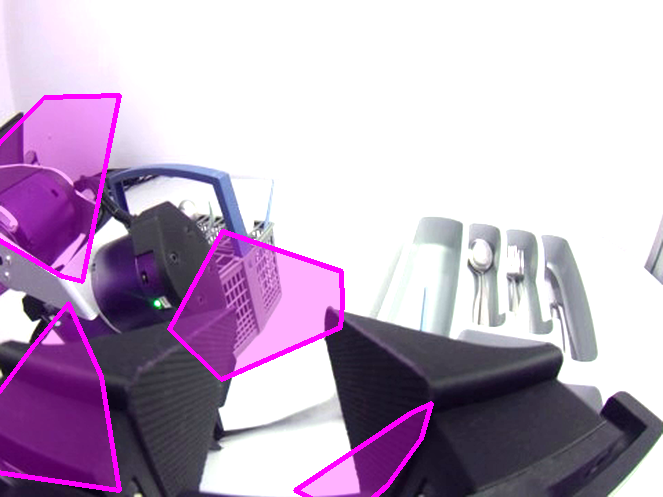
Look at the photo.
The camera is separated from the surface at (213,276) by 178 millimetres.
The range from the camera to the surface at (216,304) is 172 millimetres.
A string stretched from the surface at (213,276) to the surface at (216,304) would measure 17 millimetres.
